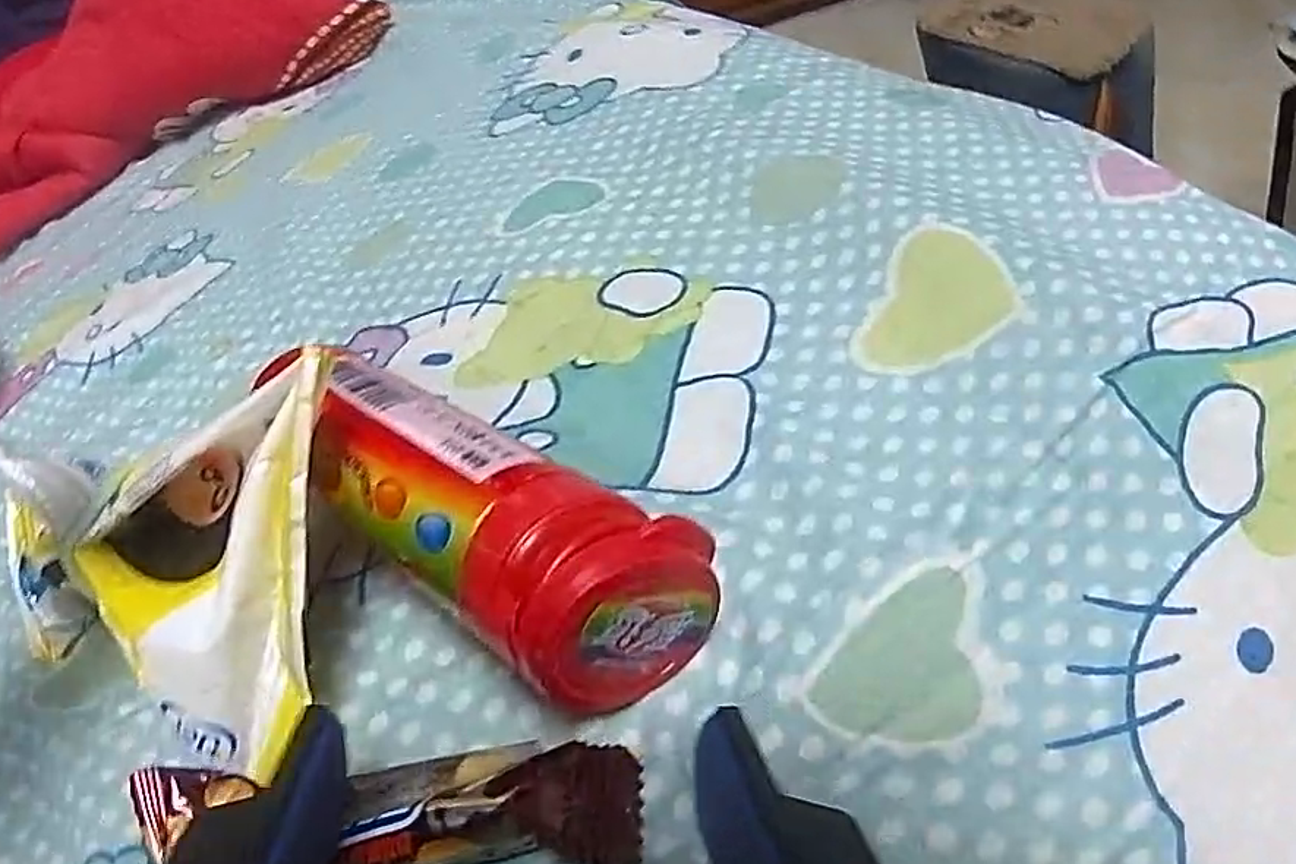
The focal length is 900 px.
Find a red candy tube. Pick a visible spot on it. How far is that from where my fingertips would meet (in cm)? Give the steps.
Where the fingertips would meet: at (527, 761), depth ~ 12.9 cm
Red candy tube: at (589, 592), depth ~ 11.1 cm
Forward = object depth - fingertip depth = 11.1 - 12.9 = -1.8 cm
Right of the fingertips ~ 0.7 cm
Down from the fingertips ~ -2.7 cm
Distance = sqrt(forward**2 + right**2 + down**2) = sqrt((-1.8)**2 + 0.7**2 + (-2.7)**2) = 3.3 cm
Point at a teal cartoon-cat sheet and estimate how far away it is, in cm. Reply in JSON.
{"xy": [1142, 565], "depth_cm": 10.9}
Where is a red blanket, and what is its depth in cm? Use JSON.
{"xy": [166, 37], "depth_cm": 38.9}
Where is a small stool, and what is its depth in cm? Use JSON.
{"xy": [1044, 44], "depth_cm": 84.5}
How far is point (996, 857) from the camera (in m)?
0.09
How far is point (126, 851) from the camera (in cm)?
13.9
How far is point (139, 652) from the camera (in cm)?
13.8
